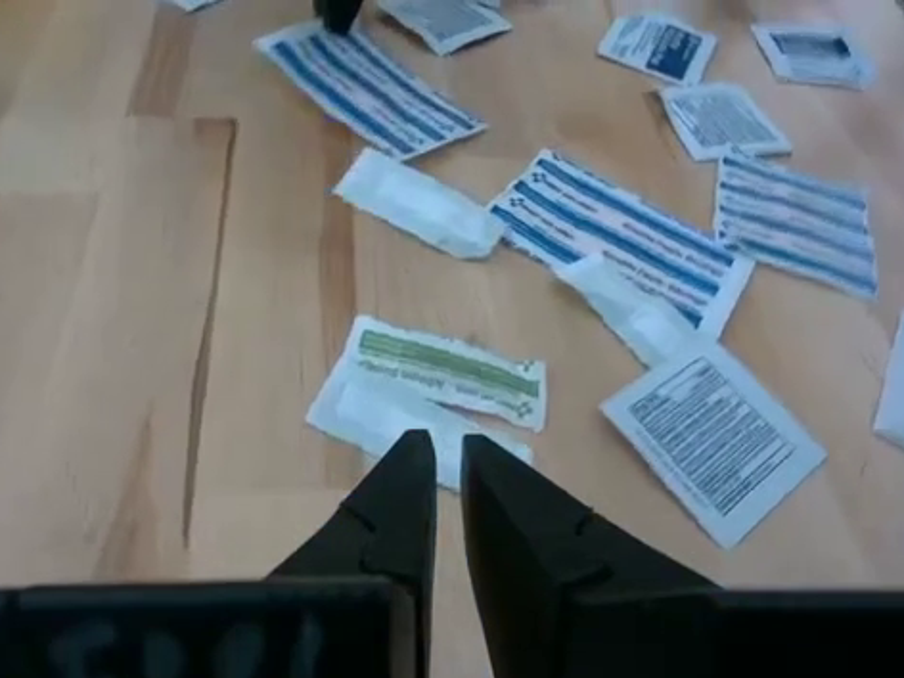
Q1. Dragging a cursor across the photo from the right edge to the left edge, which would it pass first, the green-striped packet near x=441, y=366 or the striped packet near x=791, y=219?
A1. The striped packet

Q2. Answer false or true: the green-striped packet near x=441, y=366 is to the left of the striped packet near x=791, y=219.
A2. True

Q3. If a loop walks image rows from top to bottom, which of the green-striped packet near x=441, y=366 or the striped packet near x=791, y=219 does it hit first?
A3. The striped packet

